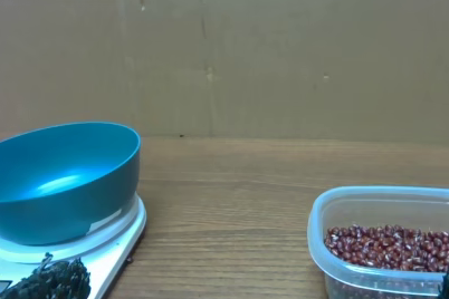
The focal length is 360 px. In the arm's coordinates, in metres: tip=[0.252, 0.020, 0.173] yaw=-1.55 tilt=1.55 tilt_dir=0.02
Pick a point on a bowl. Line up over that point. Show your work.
Bowl: at (45, 182)
Going straight down, the gripper lands: below the picture
Gap right in the picture ~ -0.260 m
Gap up in the picture ~ 0.286 m
Picture right, in the arm's axes = (cos(yaw), sin(yaw)) = (cos(-1.55), sin(-1.55)) = (0.021, -1.000)
Picture up, in the arm's axes = (-sin(yaw), cos(yaw)) = (1.000, 0.021)
Move = gap right * picture right + gap up * picture up = -0.260 * (0.021, -1.000) + 0.286 * (1.000, 0.021) = (0.281, 0.266) m
Goal = tip + move = (0.252, 0.020) + (0.281, 0.266) = (0.533, 0.286) m
Distance to move = sqrt(0.281**2 + 0.266**2) = 0.387 m
Lined up before moving (within 0.02 m)? 0.387 >= 0.02, so no
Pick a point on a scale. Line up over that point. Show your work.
Scale: at (114, 246)
Going straight down, the gripper lands: below the picture
Gap right in the picture ~ -0.153 m
Gap up in the picture ~ 0.205 m
Picture right, in the arm's axes = (cos(yaw), sin(yaw)) = (cos(-1.55), sin(-1.55)) = (0.021, -1.000)
Picture up, in the arm's axes = (-sin(yaw), cos(yaw)) = (1.000, 0.021)
Move = gap right * picture right + gap up * picture up = -0.153 * (0.021, -1.000) + 0.205 * (1.000, 0.021) = (0.202, 0.157) m
Goal = tip + move = (0.252, 0.020) + (0.202, 0.157) = (0.454, 0.177) m
Distance to move = sqrt(0.202**2 + 0.157**2) = 0.256 m
Lined up before moving (within 0.02 m)? 0.256 >= 0.02, so no
